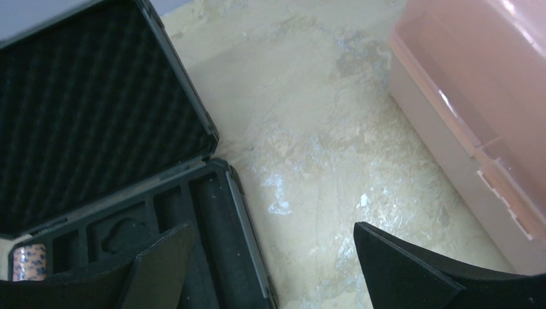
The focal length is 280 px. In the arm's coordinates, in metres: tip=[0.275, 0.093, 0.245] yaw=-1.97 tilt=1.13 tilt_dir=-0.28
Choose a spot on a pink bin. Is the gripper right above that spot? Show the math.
Pink bin: at (469, 43)
Where the gripper would land: (317, 251)
Error right in the picture ≈ 0.150 m
Error up in the picture ≈ 0.147 m
Picture right, in the arm's axes = (cos(yaw), sin(yaw)) = (cos(-1.97), sin(-1.97)) = (-0.389, -0.921)
Picture up, in the arm's axes = (-sin(yaw), cos(yaw)) = (0.921, -0.389)
Move = error right × picture right + error up × picture up = 0.150 × (-0.389, -0.921) + 0.147 × (0.921, -0.389) = (0.077, -0.195) m
Goal = tip + move = (0.275, 0.093) + (0.077, -0.195) = (0.352, -0.102) m
Distance to move = √(0.077² + (-0.195)²) = 0.210 m
Lined up (within 0.02 m)? 0.210 ≥ 0.02, so no
